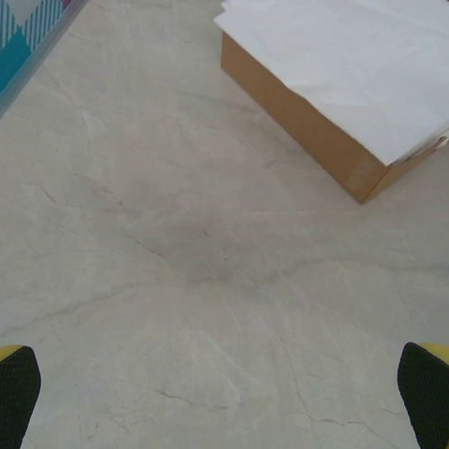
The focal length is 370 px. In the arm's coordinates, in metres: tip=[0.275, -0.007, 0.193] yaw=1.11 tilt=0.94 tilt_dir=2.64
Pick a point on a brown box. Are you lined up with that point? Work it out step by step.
Brown box: pixel (314, 131)
Spot straight below the gripper: (201, 398)
Gap right in the image ≈ 0.092 m
Gap up in the image ≈ 0.202 m
Image right, in the arm's axes = (cos(yaw), sin(yaw)) = (cos(1.11), sin(1.11)) = (0.445, 0.896)
Image up, in the arm's axes = (-sin(yaw), cos(yaw)) = (-0.896, 0.445)
Move = gap right × image right + gap up × image up = 0.092 × (0.445, 0.896) + 0.202 × (-0.896, 0.445) = (-0.140, 0.172) m
New position = tip + move = (0.275, -0.007) + (-0.140, 0.172) = (0.135, 0.165) m
Distance to move = √((-0.140)² + 0.172²) = 0.222 m
Lined up (within 0.02 m)? 0.222 ≥ 0.02, so no
